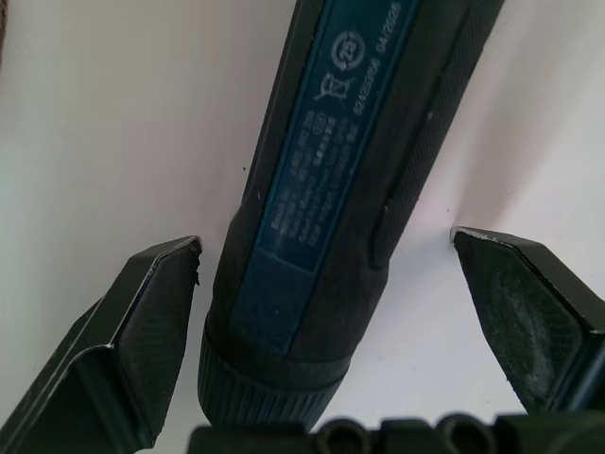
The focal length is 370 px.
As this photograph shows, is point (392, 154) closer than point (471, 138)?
Yes

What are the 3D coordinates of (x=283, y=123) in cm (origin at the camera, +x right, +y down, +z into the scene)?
(-0.4, -1.9, 6.9)

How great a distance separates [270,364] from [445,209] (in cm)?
6.0

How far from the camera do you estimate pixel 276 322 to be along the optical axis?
7.6 centimetres

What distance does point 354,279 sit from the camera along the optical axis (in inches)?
3.03

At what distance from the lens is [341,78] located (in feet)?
0.206

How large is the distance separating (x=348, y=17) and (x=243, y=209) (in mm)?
40

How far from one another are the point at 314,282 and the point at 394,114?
0.035 m

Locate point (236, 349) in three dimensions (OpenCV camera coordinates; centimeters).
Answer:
(-1.5, 2.7, 8.3)

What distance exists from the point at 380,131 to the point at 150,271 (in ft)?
0.168

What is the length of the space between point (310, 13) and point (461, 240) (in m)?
0.061

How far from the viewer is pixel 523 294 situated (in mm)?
72

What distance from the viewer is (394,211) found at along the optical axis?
7.3cm

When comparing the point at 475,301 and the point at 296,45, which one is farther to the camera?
the point at 475,301

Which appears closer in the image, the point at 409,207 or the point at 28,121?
the point at 409,207

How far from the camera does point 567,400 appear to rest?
6.3 centimetres

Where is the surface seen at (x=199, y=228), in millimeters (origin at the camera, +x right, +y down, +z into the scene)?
(-29, 0, 103)

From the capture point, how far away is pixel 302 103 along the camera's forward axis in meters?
0.066

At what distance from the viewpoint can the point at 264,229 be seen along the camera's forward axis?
7.3 cm

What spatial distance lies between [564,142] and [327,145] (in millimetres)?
67

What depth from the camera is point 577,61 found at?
0.084 m
